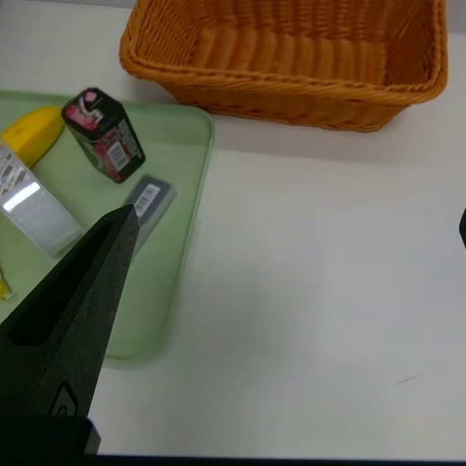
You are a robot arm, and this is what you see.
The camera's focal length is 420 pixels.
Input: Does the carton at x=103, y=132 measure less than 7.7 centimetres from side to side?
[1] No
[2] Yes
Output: [2]
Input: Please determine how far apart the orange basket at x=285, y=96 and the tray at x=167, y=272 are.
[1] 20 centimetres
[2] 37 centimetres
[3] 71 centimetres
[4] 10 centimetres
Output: [1]
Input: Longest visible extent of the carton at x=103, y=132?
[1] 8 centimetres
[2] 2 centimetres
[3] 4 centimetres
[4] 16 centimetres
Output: [1]
